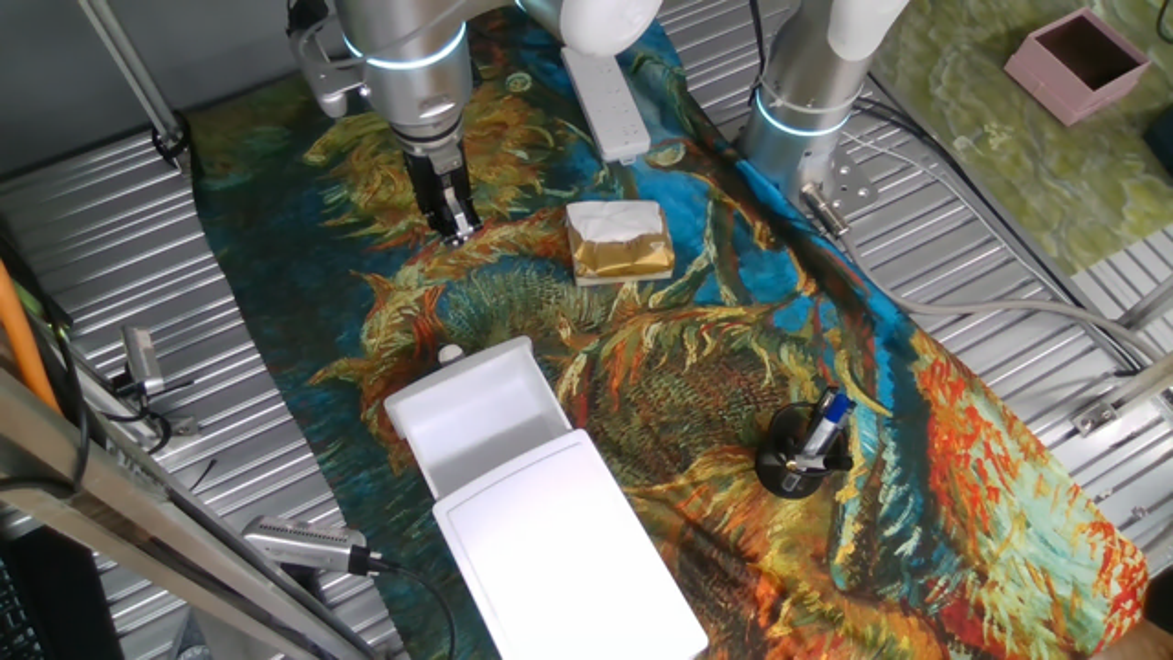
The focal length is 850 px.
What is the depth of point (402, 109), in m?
0.724
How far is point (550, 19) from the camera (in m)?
0.636
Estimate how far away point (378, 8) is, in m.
0.628
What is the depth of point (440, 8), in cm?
65.2
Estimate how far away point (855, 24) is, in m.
0.906
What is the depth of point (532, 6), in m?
0.646
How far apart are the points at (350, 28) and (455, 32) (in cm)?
8.2
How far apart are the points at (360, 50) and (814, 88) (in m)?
0.566
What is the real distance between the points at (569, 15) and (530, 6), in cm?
4.7
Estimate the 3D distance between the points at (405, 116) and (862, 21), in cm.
50.4
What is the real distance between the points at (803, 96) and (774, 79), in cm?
4.4
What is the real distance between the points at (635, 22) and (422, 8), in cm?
16.1
